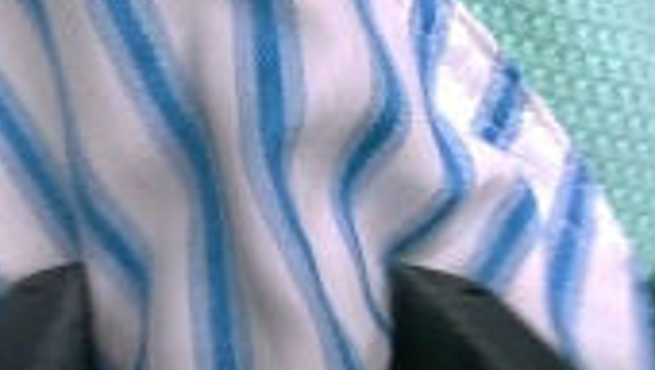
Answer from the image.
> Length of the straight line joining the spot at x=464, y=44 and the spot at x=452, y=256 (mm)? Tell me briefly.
About 25 millimeters.
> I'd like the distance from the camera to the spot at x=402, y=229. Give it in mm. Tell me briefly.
About 94 millimeters from the camera.
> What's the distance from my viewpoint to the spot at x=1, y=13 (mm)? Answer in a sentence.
I'd estimate 90 millimeters.
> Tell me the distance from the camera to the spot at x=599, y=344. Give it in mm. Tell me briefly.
Maybe 94 millimeters.
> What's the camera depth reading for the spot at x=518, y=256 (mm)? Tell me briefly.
Looks like 93 millimeters.
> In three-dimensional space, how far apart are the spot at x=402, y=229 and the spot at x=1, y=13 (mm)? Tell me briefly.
50 millimeters or so.
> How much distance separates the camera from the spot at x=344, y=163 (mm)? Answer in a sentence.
It's 91 millimeters away.
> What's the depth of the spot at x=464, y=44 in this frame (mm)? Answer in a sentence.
It's about 102 millimeters away.
